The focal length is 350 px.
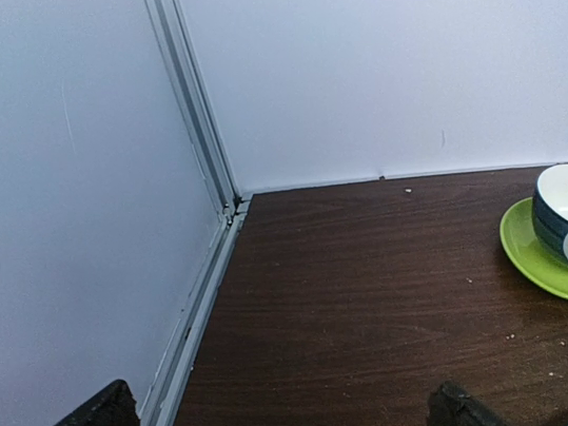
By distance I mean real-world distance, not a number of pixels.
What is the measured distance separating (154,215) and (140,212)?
0.081 feet

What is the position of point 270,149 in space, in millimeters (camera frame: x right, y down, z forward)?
(-19, -89, 487)

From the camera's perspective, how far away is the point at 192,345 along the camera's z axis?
0.935 ft

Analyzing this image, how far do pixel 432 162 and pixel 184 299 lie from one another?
1.200 ft

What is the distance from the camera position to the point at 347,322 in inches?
10.81

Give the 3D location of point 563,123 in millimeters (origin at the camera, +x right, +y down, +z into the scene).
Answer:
(398, -129, 388)

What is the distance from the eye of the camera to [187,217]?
1.351ft

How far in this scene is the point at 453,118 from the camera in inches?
16.60

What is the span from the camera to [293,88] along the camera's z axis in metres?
0.44

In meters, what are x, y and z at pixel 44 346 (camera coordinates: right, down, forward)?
(-0.157, 0.086, 0.184)

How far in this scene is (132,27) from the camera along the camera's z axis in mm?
327

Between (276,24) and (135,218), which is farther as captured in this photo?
(276,24)

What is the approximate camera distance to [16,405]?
0.15 metres

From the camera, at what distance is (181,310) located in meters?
0.36

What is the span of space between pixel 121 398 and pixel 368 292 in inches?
9.59

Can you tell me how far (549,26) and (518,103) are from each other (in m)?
0.12

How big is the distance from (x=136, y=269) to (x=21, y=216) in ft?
0.43

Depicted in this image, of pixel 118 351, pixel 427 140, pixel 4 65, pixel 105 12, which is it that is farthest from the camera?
pixel 427 140

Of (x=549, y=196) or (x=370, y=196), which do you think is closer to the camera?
(x=549, y=196)

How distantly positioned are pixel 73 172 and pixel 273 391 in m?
0.22

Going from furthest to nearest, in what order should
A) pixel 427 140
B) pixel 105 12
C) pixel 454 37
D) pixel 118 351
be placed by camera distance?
pixel 427 140
pixel 454 37
pixel 105 12
pixel 118 351

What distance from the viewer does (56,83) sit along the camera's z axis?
0.733ft

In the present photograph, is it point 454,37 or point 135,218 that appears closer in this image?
point 135,218
